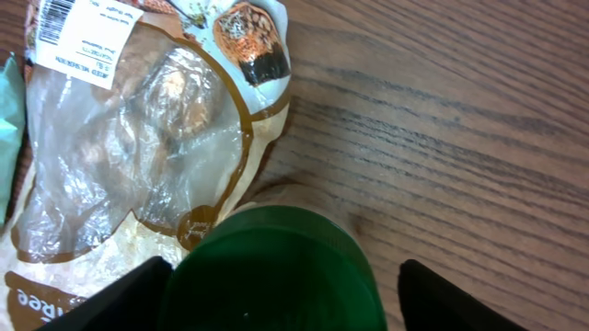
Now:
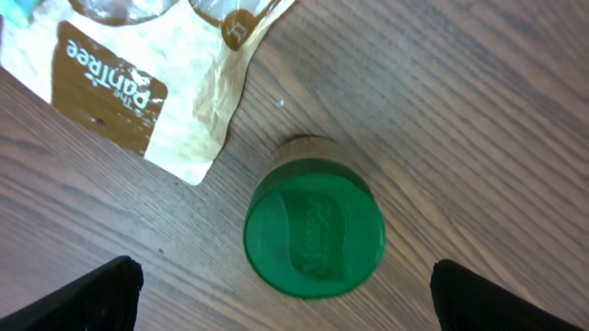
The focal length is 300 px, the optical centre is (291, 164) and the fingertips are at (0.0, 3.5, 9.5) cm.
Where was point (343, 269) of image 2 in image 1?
out of view
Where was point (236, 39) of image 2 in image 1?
[198, 238]
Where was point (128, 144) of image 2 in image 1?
out of view
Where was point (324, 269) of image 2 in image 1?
out of view
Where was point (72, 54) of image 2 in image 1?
[24, 302]
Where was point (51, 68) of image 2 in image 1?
[9, 316]
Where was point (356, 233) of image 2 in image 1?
out of view
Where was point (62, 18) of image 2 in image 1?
[8, 269]
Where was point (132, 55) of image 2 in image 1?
[84, 287]
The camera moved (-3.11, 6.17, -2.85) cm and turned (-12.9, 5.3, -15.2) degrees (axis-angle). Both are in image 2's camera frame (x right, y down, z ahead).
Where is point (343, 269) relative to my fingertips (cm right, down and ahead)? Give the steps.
In image 1: out of view, so can't triangulate
Depth by eye ≈ 13.8 cm
Right of the camera = (x - centre x) * depth / focal length = (343 - 291) * 13.8 / 300 = 2.4 cm
Down from the camera = (y - centre y) * depth / focal length = (269 - 164) * 13.8 / 300 = 4.8 cm
From the fingertips = (right, down, depth) - fingertips = (2.4, 4.8, 13.8) - (0.0, 3.5, 9.5) = (2.4, 1.3, 4.3) cm
Is that point where the fingertips would close? no
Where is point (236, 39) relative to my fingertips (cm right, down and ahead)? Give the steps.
In image 1: (198, 238)
Lens distortion: small
Without the rotation = (198, 238) rotated by (12.9, -5.3, 15.2) degrees = (161, 140)
Shift in y = 140 - 39 = 101 px
Pixels from centre = 140 - 164 = -24 px
Depth = (focal length * move down - pixels from centre * move ahead) / shift = (300 * 6.17 - (-24) * (-2.85)) / 101 = (1851 - 68.4) / 101 = 1782.6 / 101 = 17.6 cm
Right of the camera = (x - centre x) * depth / focal length = (236 - 291) * 17.6 / 300 = -3.2 cm
Down from the camera = (y - centre y) * depth / focal length = (39 - 164) * 17.6 / 300 = -7.3 cm
From the fingertips = (right, down, depth) - fingertips = (-3.2, -7.3, 17.6) - (0.0, 3.5, 9.5) = (-3.2, -10.8, 8.1) cm
Is that point where the fingertips would close? no
